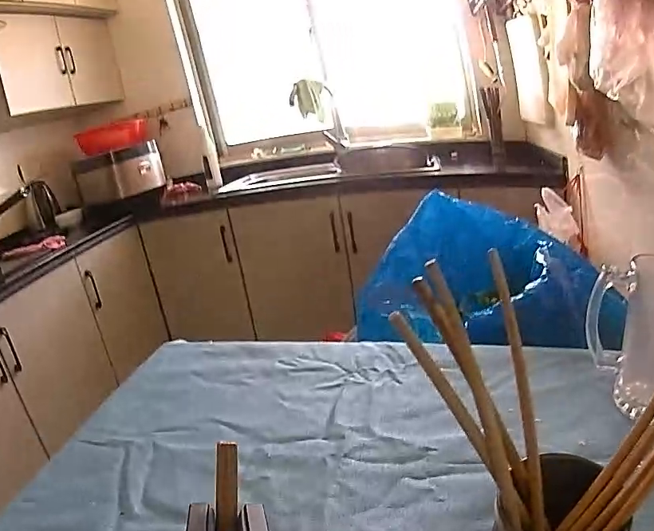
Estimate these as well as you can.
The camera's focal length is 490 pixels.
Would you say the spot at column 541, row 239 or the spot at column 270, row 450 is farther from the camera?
the spot at column 541, row 239

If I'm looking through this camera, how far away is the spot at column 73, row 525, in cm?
33.8 cm

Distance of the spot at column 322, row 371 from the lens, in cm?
55.8 cm

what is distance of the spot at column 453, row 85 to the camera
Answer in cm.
191.1 cm

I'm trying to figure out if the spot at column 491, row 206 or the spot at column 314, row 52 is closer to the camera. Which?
the spot at column 491, row 206

